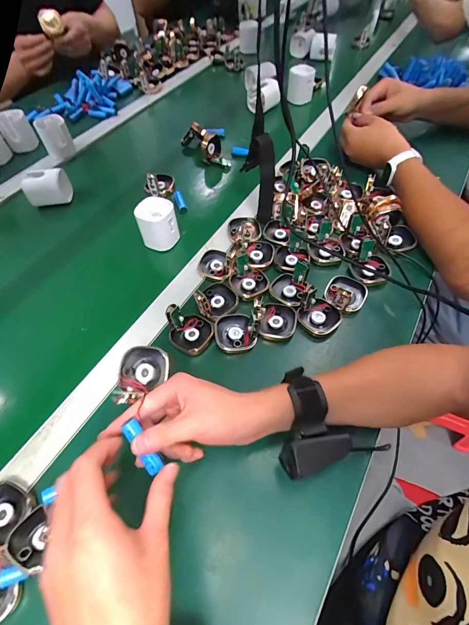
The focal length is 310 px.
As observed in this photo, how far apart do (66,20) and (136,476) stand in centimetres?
118.0

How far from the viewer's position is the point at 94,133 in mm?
744

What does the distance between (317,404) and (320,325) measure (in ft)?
0.490

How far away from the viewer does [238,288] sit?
1.544 feet

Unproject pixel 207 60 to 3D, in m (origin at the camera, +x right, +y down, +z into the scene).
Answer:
(-0.085, -0.780, 0.968)

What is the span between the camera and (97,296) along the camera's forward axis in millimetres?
888

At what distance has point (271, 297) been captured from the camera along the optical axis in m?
0.460

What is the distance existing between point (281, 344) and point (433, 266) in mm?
280

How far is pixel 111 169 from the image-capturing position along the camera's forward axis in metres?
0.896

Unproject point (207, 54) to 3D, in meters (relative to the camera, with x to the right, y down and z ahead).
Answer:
(-0.086, -0.823, 0.995)

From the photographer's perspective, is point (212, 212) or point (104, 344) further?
point (104, 344)

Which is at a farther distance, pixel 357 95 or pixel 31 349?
pixel 31 349

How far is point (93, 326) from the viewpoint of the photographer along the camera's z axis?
0.915m

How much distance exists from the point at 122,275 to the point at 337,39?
0.947 metres

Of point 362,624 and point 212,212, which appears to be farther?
point 212,212

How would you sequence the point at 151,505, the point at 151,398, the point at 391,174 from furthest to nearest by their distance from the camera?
the point at 391,174, the point at 151,398, the point at 151,505

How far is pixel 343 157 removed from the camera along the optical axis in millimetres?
615

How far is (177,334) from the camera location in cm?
42.3

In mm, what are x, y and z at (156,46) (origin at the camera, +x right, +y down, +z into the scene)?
(-243, -825, 970)

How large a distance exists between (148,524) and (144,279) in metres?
0.740

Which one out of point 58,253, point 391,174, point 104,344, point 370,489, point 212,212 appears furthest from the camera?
point 104,344

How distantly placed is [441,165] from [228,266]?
61.8cm

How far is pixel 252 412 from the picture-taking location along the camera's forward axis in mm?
284
